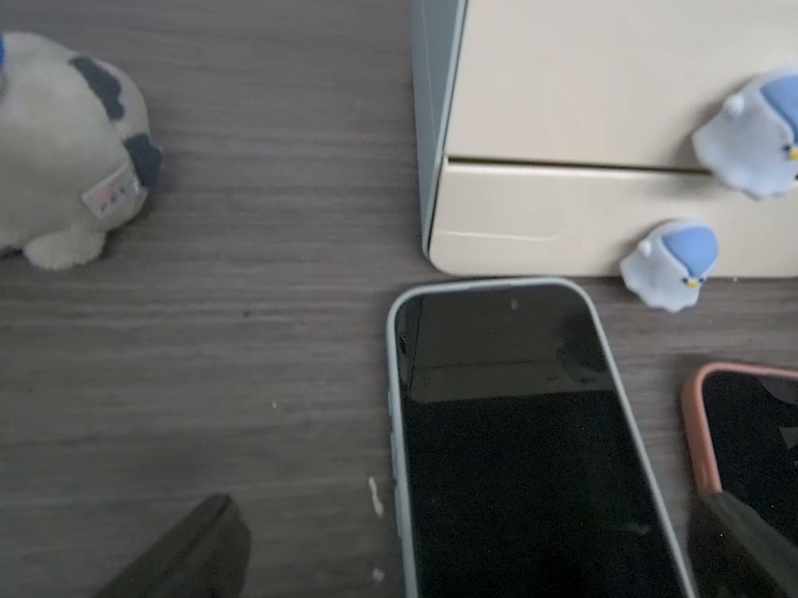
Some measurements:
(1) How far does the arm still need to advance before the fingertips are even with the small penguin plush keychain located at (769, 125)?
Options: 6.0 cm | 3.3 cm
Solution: 6.0 cm
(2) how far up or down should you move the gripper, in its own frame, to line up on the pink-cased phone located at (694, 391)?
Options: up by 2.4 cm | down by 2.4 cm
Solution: down by 2.4 cm
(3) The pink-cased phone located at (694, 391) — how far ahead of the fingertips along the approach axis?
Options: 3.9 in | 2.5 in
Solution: 2.5 in
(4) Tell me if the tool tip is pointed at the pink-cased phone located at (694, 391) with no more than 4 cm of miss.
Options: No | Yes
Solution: No
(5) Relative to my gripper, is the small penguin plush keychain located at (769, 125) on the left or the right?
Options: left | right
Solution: right
